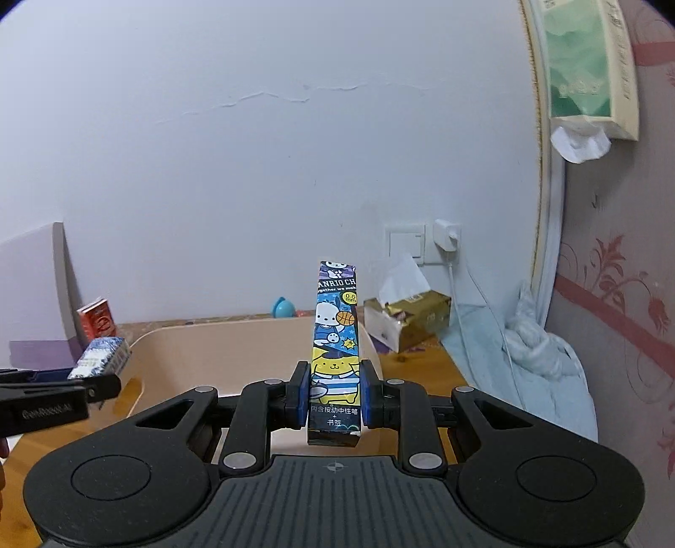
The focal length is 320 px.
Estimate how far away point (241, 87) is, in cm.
49.3
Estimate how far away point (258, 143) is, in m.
0.542
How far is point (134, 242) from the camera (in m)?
0.595
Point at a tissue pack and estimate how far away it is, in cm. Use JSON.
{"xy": [401, 324], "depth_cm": 49.2}
